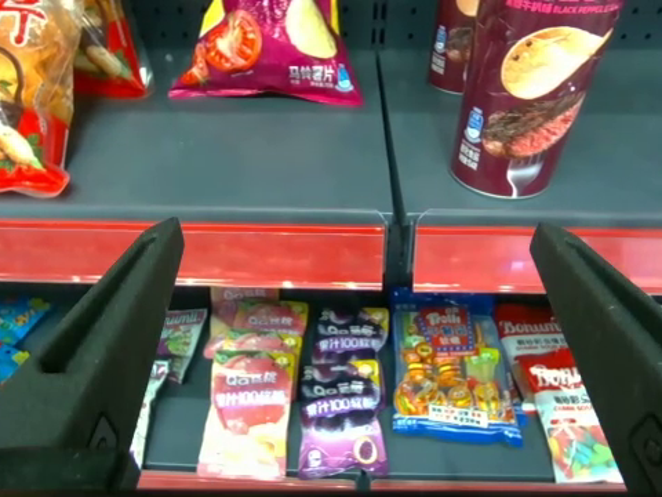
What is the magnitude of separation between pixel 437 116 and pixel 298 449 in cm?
42.7

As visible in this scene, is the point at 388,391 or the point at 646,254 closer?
the point at 646,254

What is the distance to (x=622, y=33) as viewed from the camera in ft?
1.529

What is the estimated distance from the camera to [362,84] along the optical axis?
0.407 m

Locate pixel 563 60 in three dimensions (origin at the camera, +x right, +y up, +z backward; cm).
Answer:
(11.9, 9.6, -23.2)

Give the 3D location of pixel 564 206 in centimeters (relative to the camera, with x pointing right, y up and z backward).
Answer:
(14.1, 2.5, -27.4)

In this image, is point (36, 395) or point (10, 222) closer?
point (36, 395)

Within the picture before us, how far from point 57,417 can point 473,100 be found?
262 millimetres

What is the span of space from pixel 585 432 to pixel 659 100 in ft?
1.333

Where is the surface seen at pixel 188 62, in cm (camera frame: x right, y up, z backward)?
(-12.5, 16.2, -39.4)

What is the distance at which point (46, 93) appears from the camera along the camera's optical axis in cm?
27.0

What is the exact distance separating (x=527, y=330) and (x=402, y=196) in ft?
1.583

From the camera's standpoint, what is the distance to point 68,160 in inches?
11.03

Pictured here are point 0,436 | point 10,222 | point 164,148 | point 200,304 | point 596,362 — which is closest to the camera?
point 0,436

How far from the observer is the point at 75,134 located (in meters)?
0.307

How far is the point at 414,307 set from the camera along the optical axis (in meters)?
0.698

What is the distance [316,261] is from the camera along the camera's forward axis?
241 millimetres

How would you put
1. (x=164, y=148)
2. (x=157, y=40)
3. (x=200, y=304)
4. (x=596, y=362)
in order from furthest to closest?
(x=200, y=304) > (x=157, y=40) > (x=164, y=148) > (x=596, y=362)

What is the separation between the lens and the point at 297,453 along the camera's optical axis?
21.92 inches

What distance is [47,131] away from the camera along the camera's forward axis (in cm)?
26.1

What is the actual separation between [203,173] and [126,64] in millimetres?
154

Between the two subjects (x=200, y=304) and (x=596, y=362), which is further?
(x=200, y=304)

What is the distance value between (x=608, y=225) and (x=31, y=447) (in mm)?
288
